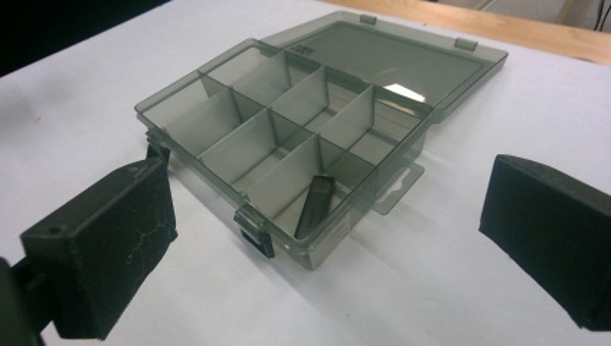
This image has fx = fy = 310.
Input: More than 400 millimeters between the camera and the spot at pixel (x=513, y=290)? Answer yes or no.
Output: No
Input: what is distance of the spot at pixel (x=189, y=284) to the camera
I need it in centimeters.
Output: About 19.3 centimeters
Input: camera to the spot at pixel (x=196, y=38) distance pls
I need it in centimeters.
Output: About 42.0 centimeters
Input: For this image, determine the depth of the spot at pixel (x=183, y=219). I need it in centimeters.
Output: About 22.6 centimeters
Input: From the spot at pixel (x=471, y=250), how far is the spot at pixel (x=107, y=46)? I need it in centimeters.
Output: About 51.0 centimeters
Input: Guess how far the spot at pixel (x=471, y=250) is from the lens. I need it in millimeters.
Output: About 183 millimeters
